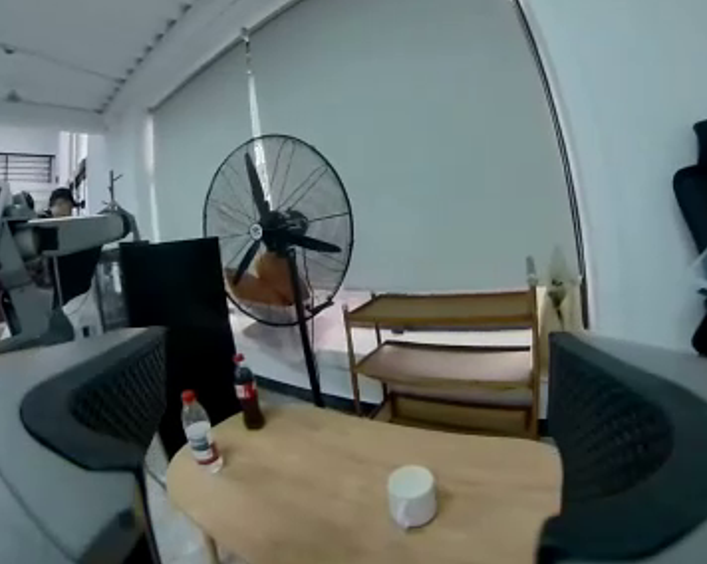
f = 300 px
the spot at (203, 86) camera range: 2026 millimeters
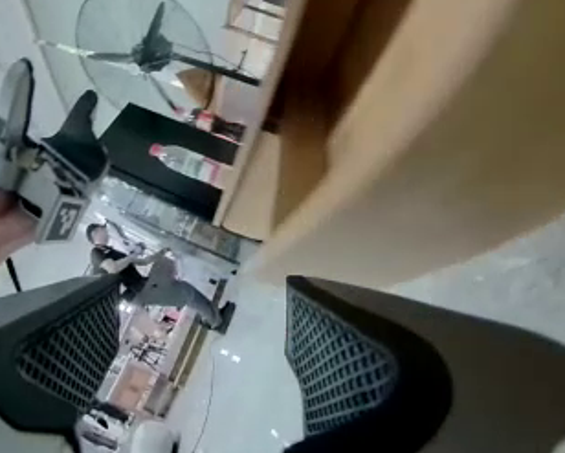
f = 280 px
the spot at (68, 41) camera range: 1451 millimeters
